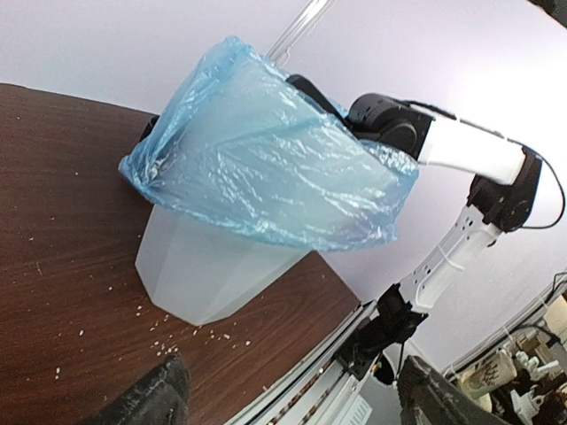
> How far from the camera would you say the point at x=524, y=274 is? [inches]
22.0 inches
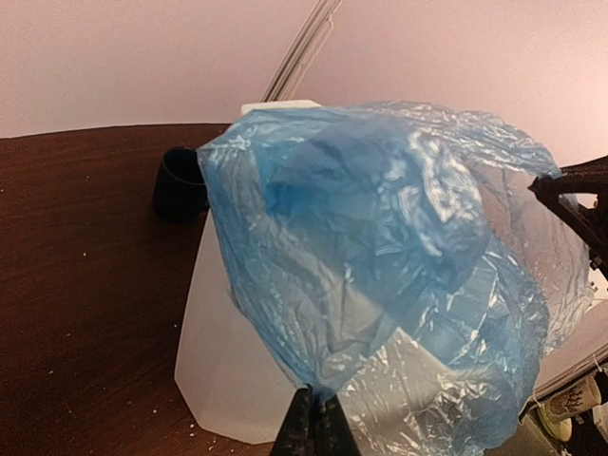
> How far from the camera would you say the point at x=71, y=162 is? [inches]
16.3 inches
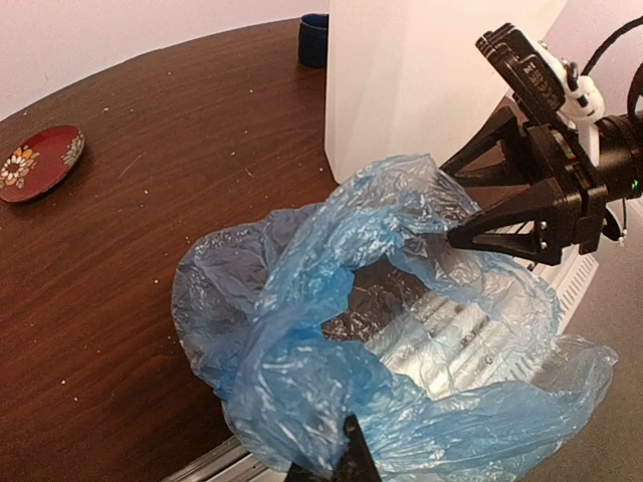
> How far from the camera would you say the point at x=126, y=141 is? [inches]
16.0 inches
